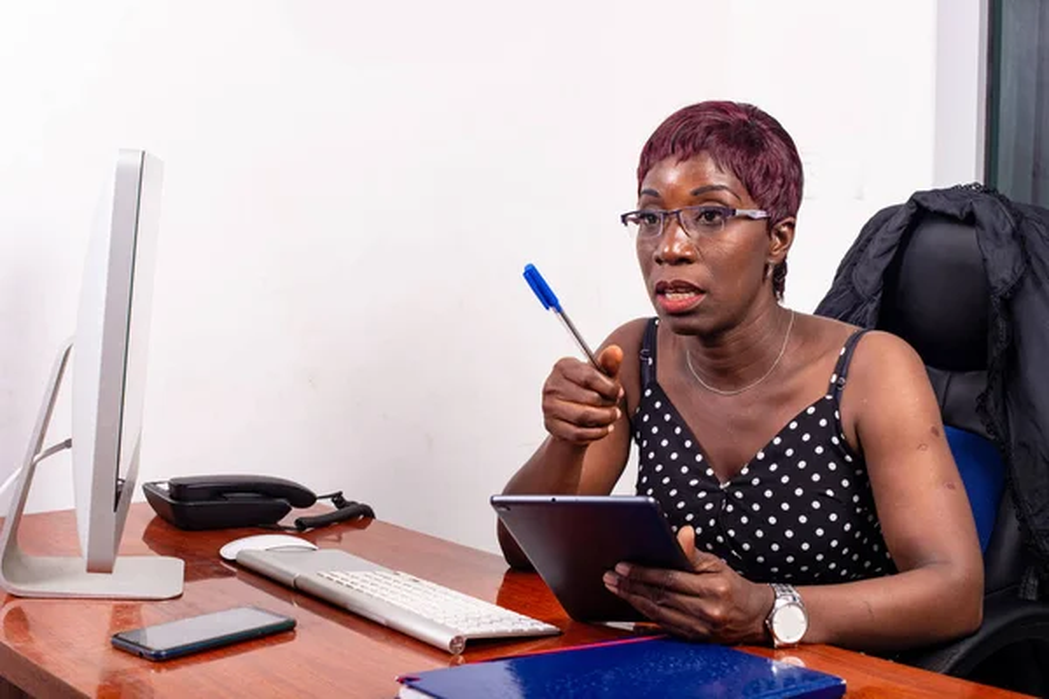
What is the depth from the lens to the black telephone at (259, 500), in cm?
182.9
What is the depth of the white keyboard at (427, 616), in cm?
129.1
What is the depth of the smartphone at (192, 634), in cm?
121.1
